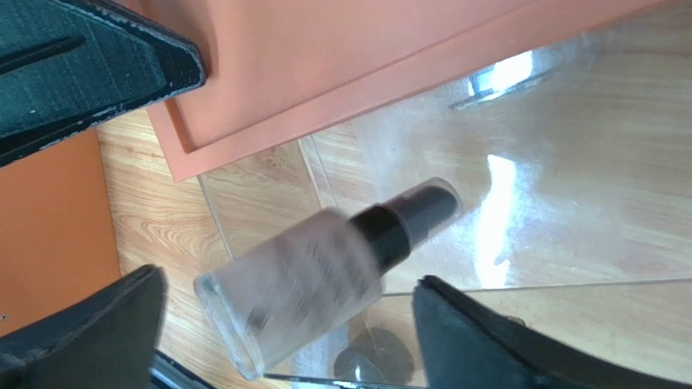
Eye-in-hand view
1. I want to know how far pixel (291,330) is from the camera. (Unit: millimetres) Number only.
122
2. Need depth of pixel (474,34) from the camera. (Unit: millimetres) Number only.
105
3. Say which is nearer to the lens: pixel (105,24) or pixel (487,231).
pixel (105,24)
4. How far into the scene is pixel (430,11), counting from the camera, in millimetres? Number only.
109
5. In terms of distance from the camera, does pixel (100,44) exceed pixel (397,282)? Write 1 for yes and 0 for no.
0
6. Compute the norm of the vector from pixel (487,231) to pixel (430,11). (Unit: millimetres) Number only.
188
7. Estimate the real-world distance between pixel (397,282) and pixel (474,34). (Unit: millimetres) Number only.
236
